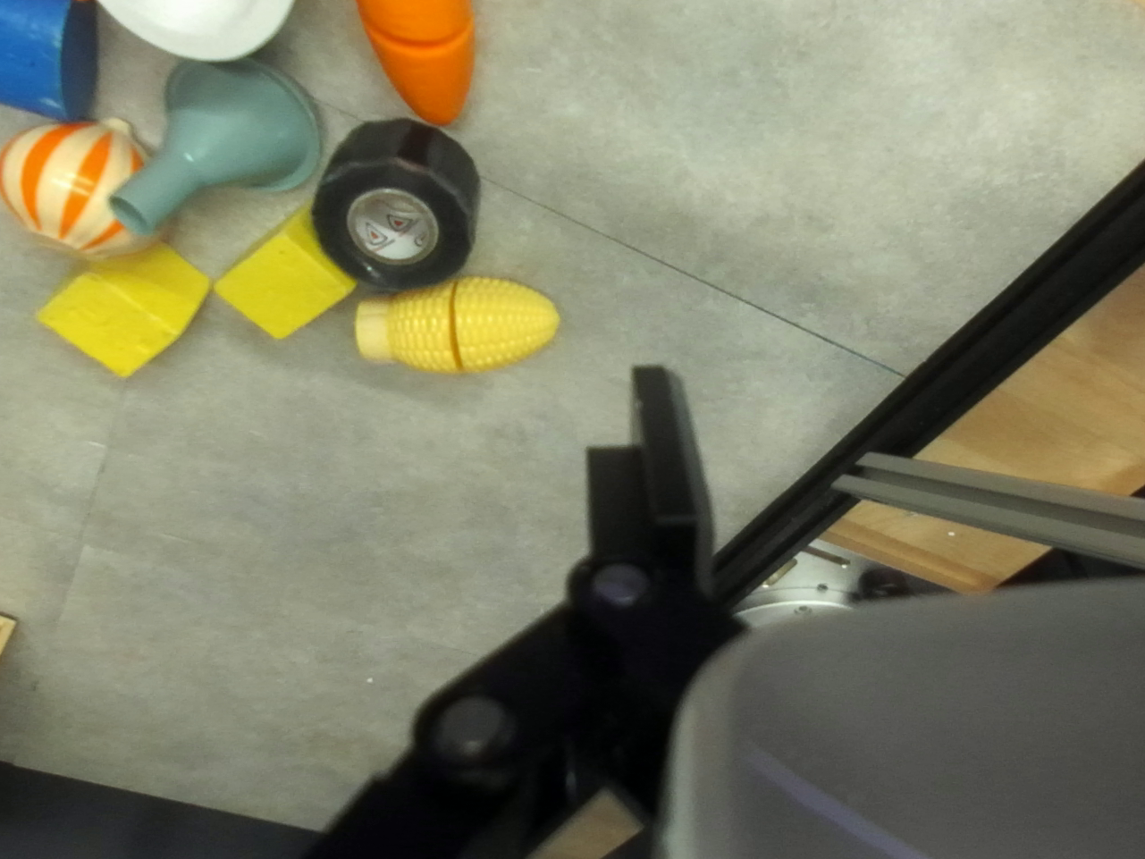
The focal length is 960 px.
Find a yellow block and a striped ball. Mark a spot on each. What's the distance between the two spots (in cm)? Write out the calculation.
Yellow block: at (125, 307), depth ≈ 36.7 cm
Striped ball: at (65, 163), depth ≈ 30.9 cm
Difference across the image ≈ 4.3 cm
Depth difference = 36.7 - 30.9 = 5.8 cm
Straight-line distance = √(difference across the image² + depth difference²) = √(4.3² + 5.8²) = 7.2 cm
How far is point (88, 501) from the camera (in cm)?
48.9
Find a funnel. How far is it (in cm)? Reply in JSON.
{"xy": [244, 139], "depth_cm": 32.3}
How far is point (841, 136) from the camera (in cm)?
33.9
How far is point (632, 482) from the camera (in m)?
0.130
